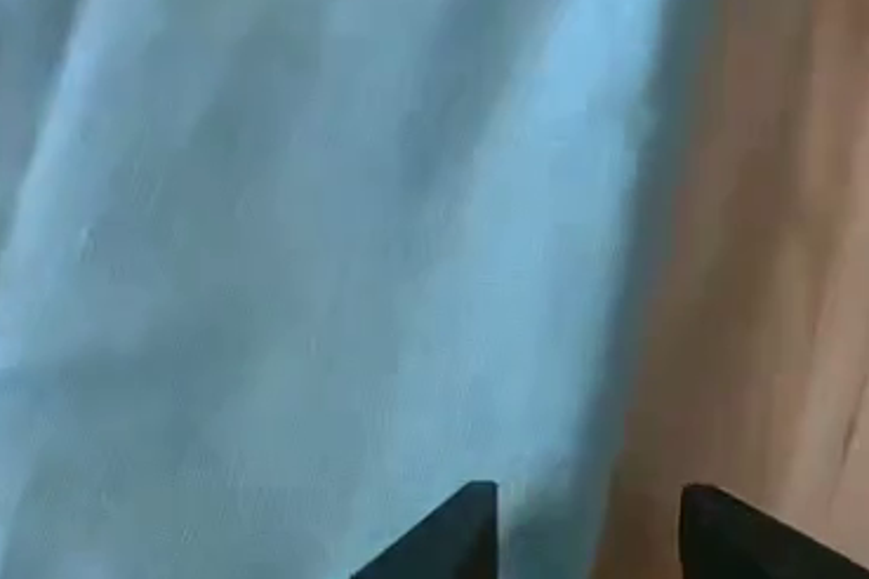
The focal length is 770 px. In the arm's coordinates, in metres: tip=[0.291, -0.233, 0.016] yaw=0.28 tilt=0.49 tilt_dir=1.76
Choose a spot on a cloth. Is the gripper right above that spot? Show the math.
Cloth: pixel (215, 304)
Where the gripper would land: (574, 521)
Error right in the image ~ -0.059 m
Error up in the image ~ 0.036 m
Image right, in the arm's axes = (cos(yaw), sin(yaw)) = (cos(0.28), sin(0.28)) = (0.961, 0.276)
Image up, in the arm's axes = (-sin(yaw), cos(yaw)) = (-0.276, 0.961)
Move = error right * image right + error up * image up = -0.059 * (0.961, 0.276) + 0.036 * (-0.276, 0.961) = (-0.067, 0.018) m
Goal = tip + move = (0.291, -0.233) + (-0.067, 0.018) = (0.224, -0.215) m
Distance to move = sqrt((-0.067)**2 + 0.018**2) = 0.069 m
Lined up (within 0.02 m)? 0.069 >= 0.02, so no
